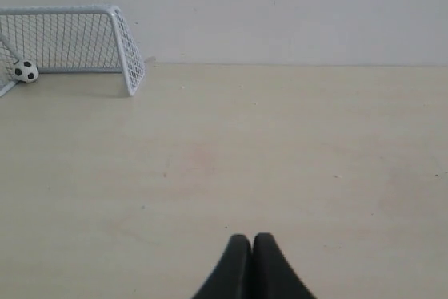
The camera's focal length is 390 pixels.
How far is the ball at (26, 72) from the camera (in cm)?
60.3
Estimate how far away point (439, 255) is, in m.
0.339
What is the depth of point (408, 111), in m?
0.540
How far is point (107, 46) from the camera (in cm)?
63.7
